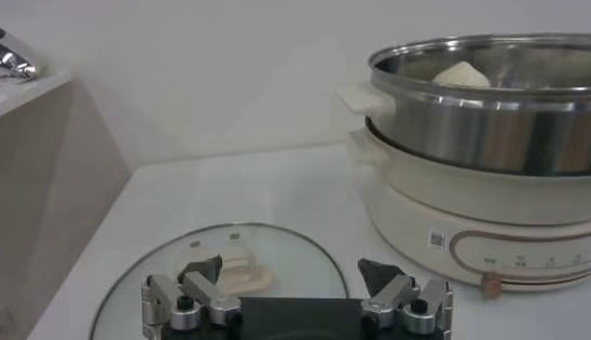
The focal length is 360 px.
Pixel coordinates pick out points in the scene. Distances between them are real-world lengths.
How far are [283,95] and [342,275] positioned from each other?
15.24 inches

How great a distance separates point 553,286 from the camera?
364 mm

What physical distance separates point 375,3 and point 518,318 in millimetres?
521

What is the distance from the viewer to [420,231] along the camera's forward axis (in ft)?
1.294

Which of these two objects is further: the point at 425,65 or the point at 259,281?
the point at 425,65

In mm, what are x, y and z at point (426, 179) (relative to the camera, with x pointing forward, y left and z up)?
(364, -131, -10)

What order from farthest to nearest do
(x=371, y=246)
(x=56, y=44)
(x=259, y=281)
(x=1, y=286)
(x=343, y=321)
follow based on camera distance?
(x=1, y=286), (x=56, y=44), (x=371, y=246), (x=259, y=281), (x=343, y=321)

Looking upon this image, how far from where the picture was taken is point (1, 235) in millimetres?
760

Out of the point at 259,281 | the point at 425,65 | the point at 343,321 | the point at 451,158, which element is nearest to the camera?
the point at 343,321

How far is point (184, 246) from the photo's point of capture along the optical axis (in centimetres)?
47.1

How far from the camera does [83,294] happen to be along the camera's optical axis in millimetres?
416

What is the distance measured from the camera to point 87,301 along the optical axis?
0.405 m

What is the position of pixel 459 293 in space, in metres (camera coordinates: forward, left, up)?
(0.383, -0.175, -0.131)

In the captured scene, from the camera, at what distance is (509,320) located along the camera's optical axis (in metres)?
0.351

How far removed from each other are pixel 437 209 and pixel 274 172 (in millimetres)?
342

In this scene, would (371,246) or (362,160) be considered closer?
(362,160)

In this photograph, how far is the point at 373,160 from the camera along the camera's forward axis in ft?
1.314

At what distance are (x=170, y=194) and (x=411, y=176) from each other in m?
0.414

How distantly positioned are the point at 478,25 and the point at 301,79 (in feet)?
1.093

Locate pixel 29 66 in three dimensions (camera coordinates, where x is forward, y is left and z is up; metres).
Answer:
(0.563, 0.437, 0.170)

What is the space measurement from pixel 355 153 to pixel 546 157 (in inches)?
7.15

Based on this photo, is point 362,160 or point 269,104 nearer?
point 362,160

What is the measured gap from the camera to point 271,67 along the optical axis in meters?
0.663
